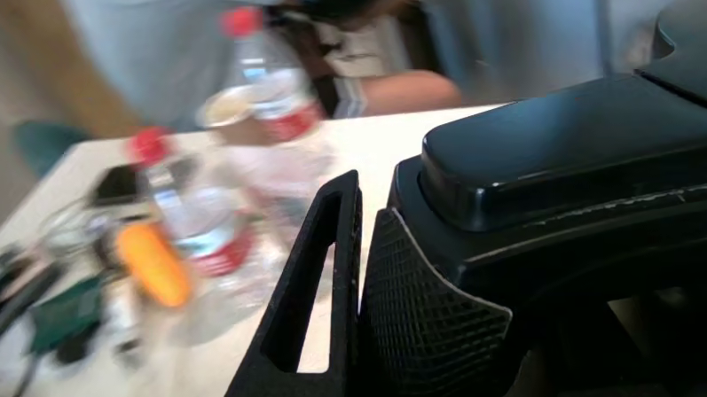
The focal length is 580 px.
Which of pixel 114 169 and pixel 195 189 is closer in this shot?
pixel 195 189

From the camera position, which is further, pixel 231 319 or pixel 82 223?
pixel 82 223

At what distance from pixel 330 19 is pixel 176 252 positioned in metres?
0.698

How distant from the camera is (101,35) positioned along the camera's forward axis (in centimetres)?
101.1

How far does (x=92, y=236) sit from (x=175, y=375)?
0.824ft

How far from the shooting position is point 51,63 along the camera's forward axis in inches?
96.31

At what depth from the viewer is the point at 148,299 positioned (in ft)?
2.147

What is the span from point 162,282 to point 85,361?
0.119 metres

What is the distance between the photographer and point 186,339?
59.1 cm

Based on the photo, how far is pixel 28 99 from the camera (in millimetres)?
2280

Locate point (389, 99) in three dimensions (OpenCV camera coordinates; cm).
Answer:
(7.3, -19.6, 115.7)

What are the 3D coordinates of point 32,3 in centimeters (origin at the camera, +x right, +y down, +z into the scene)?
(-126.9, -77.2, 235.0)

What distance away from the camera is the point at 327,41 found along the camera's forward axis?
4.156 feet

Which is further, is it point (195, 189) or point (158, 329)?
point (158, 329)

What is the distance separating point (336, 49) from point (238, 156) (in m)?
0.802

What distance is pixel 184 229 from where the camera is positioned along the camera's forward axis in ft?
1.695

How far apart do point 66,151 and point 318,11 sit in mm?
585

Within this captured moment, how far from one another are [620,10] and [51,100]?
2172 millimetres

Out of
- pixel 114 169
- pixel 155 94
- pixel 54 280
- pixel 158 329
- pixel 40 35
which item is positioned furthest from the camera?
pixel 40 35

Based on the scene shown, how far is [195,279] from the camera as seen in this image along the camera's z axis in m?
0.651

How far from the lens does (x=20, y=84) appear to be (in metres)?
2.261

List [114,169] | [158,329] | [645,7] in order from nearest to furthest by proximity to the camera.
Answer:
[158,329] → [114,169] → [645,7]

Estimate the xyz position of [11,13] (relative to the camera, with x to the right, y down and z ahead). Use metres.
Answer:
(-1.334, -0.719, 2.317)
